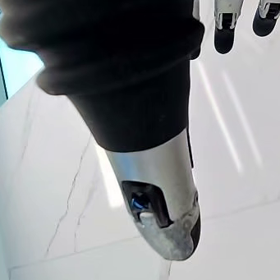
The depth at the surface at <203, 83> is 69.6 cm.
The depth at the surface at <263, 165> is 58.5 cm.
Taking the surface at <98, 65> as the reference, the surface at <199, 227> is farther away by 5.2 cm.
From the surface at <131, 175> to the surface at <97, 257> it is 97.9 cm.
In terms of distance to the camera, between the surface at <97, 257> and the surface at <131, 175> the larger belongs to the surface at <97, 257>.
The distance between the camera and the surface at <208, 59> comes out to 68.9 cm.
